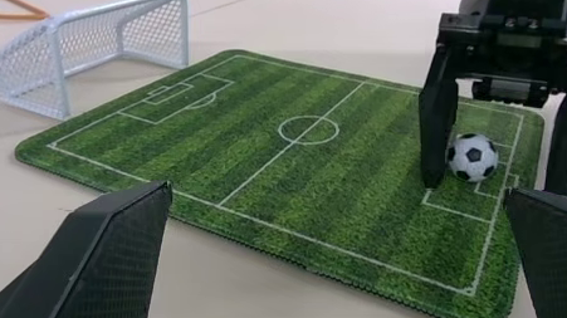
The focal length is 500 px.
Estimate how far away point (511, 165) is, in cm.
24.8
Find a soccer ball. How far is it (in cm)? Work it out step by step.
Location: (473, 157)
Edges: (448, 157), (497, 157)
Span in the image = 497 - 448 = 49 px
Real span ≈ 2.2 cm
Depth = focal length × real span / span in the image = 500 × 2.2 / 49 = 22.4 cm
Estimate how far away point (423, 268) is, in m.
0.180
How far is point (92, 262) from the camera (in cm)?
6.7
